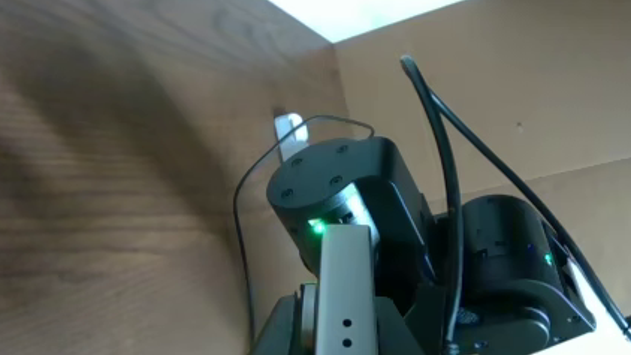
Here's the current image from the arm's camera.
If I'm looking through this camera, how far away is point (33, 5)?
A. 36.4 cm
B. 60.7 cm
A. 36.4 cm
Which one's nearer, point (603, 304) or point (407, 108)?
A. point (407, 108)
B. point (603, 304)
B. point (603, 304)
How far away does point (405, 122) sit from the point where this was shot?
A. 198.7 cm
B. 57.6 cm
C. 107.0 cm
C. 107.0 cm
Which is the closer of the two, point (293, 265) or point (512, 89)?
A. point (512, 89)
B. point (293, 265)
B. point (293, 265)
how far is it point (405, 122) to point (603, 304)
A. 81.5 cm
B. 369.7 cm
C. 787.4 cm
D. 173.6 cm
A. 81.5 cm
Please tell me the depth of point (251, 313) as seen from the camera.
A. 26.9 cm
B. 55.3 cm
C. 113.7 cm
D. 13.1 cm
B. 55.3 cm
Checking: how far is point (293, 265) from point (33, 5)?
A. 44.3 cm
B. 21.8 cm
A. 44.3 cm
